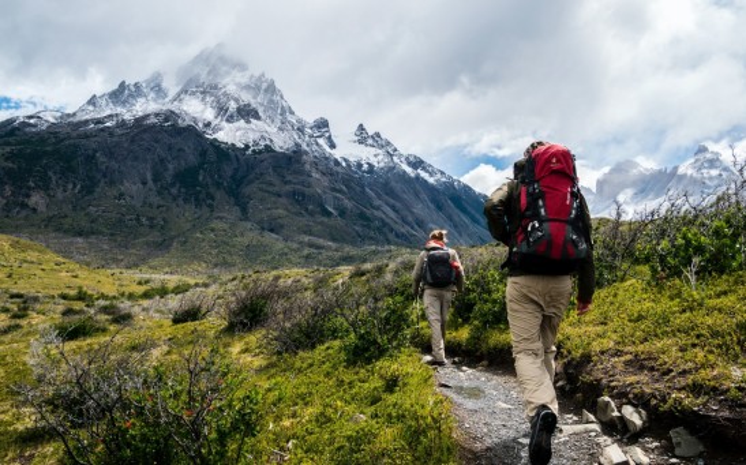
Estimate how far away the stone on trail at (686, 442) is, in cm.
464.8
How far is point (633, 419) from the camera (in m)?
5.230
